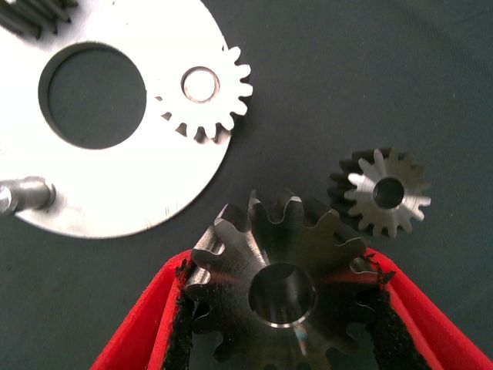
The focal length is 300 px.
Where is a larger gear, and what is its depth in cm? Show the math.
Pixel: (256, 293)
Edges: (189, 280), (377, 280)
Size in the image = 377 - 189 = 188 px
Actual size ≈ 4.7 cm
Depth = focal length * actual size / size in the image = 300 * 4.7 / 188 = 7.5 cm
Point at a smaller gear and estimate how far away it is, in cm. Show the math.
Pixel: (380, 186)
Edges: (359, 216), (410, 157)
Size in the image = sqrt((410 - 359)^2 + (216 - 157)^2) = 78 px
Actual size ≈ 3.7 cm
Depth = focal length * actual size / size in the image = 300 * 3.7 / 78 = 14.2 cm
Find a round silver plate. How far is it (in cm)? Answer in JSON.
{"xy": [119, 190], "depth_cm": 14.4}
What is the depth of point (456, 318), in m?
0.17
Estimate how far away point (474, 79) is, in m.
0.16
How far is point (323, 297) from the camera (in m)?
0.07
